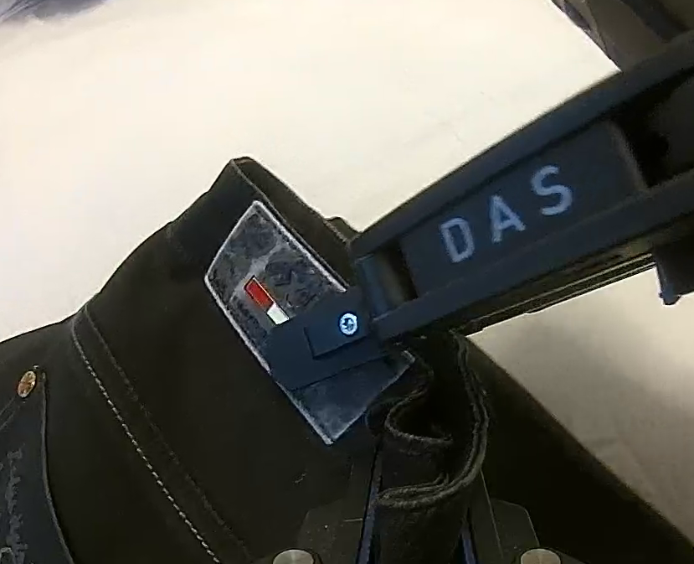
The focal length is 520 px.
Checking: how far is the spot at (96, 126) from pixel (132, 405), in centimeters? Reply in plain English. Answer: The direct distance between the spot at (96, 126) and pixel (132, 405) works out to 30.0 centimeters.
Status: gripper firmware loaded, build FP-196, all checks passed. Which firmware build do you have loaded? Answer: FP-196
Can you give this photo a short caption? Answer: A robot gripper holds the waistband of a dark pair of pants over a pale surface.
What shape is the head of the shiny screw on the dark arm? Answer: Round
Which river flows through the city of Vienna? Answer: The Danube flows through Vienna.
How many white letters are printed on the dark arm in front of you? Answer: Three
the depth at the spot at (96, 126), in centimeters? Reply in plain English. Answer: The camera is separated from the spot at (96, 126) by 36.3 centimeters.
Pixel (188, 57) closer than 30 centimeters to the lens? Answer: no
